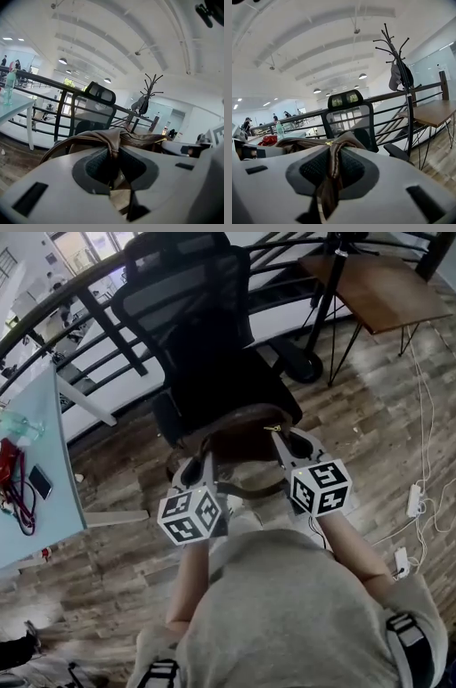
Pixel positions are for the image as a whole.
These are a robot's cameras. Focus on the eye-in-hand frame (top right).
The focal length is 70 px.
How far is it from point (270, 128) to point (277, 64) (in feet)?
10.565

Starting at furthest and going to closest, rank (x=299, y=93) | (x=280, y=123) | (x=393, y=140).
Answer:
1. (x=299, y=93)
2. (x=393, y=140)
3. (x=280, y=123)

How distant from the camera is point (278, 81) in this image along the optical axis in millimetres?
3275

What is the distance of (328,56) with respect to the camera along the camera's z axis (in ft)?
10.326

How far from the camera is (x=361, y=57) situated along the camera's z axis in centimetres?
366.2

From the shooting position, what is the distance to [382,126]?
2.551 m

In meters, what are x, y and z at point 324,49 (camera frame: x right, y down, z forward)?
(-0.836, -2.934, 2.636)

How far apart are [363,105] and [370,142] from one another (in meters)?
0.372

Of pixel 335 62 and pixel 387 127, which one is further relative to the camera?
pixel 335 62

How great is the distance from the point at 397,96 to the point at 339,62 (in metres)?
4.036

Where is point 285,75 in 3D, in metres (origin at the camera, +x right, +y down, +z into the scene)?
(-3.504, -2.246, 3.271)

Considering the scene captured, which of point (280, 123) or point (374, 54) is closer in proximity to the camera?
point (280, 123)

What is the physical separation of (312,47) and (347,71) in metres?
2.758

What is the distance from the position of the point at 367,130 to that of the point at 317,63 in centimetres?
436.5

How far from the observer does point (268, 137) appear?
0.594 metres

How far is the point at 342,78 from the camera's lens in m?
5.016

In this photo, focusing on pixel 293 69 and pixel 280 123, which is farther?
pixel 293 69

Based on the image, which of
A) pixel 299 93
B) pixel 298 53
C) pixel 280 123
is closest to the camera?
pixel 280 123

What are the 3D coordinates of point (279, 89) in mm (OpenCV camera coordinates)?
(-4582, -1592, 3891)

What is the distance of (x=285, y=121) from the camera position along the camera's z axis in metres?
1.082

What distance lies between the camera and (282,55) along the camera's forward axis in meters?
1.897

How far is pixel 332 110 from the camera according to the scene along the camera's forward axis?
73.9cm

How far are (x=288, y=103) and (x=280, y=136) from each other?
624.3 cm
